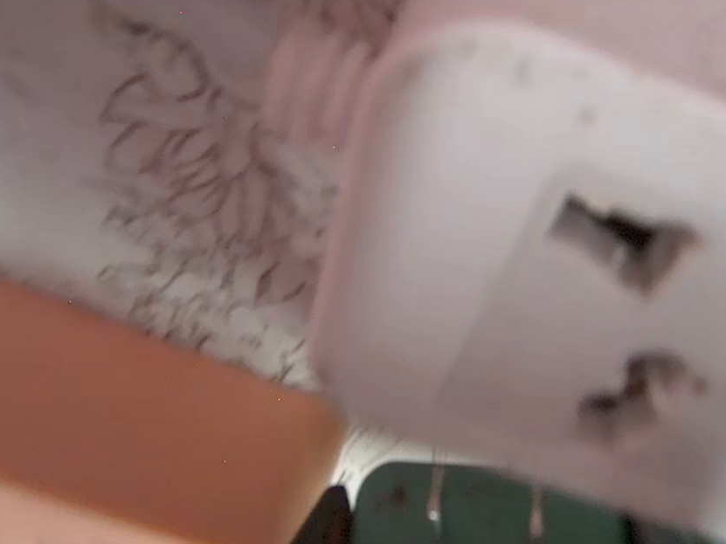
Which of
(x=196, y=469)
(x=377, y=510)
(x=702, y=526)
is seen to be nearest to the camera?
(x=702, y=526)

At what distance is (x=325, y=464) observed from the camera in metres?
0.12

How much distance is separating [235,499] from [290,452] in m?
0.01

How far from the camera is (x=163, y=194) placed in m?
0.10

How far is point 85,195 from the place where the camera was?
10.8 centimetres

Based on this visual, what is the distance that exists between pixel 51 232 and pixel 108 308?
0.02m

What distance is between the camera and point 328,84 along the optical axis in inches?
2.90

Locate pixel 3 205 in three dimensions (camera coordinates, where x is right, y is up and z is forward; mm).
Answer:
(-60, 12, 116)

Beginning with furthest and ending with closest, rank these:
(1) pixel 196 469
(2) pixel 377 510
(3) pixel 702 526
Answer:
1. (1) pixel 196 469
2. (2) pixel 377 510
3. (3) pixel 702 526

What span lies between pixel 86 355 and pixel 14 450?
17 mm

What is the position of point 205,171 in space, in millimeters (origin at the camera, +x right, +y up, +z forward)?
(-23, 15, 96)

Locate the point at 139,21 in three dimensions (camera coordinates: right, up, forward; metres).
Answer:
(-0.028, 0.030, 0.080)

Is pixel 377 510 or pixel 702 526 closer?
pixel 702 526

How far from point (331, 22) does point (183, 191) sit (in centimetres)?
4.1

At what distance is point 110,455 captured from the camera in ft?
0.38

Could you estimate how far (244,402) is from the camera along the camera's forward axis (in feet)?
0.41

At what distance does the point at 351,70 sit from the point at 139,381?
75 mm

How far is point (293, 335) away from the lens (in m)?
0.12

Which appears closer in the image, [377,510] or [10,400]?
[377,510]

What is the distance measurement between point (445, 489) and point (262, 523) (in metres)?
0.04

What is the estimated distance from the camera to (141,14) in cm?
7.9

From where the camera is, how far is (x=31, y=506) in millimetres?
118
